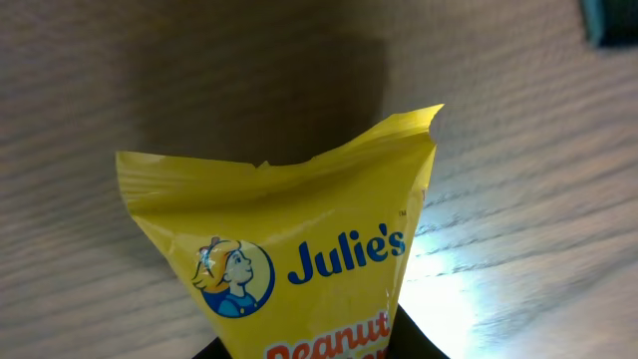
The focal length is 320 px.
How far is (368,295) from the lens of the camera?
0.063 metres

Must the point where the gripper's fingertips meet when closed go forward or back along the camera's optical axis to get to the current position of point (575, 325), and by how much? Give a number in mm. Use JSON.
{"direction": "forward", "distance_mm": 18}

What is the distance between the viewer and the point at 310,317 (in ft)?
0.199

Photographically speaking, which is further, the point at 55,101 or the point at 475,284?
the point at 475,284

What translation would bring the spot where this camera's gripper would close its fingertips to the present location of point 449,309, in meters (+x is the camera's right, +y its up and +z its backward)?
(0.044, -0.010, -0.014)

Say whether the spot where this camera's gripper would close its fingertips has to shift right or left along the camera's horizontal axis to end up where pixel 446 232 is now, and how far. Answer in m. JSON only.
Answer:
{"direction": "right", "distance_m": 0.040}

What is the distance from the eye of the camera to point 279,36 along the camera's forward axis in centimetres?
8.4

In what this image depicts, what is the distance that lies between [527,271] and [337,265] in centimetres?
7.9

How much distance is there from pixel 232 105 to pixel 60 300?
85 millimetres

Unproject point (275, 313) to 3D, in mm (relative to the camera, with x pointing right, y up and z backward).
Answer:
(-9, -25, -60)

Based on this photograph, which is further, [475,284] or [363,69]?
[475,284]

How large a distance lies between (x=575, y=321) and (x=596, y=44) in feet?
0.301

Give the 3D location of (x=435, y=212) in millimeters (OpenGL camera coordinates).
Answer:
(35, -10, -99)

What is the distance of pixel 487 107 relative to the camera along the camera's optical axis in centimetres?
9.1

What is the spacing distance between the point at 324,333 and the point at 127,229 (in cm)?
7.1

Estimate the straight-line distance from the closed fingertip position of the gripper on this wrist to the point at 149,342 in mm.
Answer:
63

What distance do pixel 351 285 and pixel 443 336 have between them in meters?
0.070

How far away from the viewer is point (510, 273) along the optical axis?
106 millimetres

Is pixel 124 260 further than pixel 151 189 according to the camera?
Yes

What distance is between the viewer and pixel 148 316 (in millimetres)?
106

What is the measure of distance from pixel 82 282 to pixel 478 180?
0.127 metres

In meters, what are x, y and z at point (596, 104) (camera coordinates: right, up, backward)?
(0.079, 0.022, -0.092)

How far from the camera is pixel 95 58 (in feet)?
0.275

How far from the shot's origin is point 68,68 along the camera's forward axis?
84 millimetres

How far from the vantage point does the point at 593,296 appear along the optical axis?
4.34 inches
